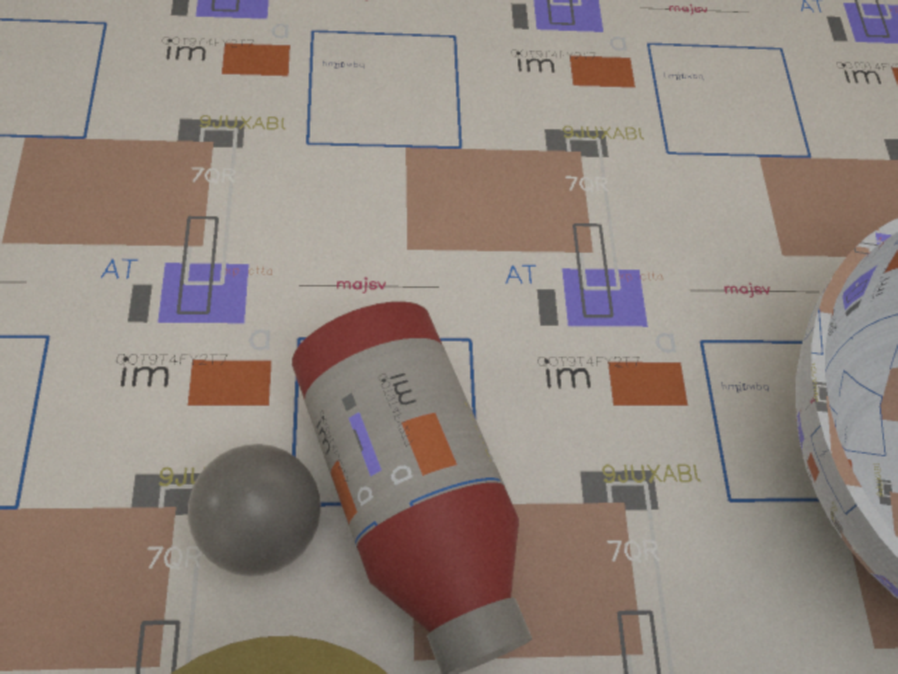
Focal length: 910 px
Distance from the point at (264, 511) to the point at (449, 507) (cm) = 5.7
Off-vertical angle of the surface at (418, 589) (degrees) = 38
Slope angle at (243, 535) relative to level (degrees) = 38
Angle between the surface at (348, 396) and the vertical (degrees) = 57
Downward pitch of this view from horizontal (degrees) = 63
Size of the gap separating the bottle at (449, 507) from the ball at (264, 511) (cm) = 0.5
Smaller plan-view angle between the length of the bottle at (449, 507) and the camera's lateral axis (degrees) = 68
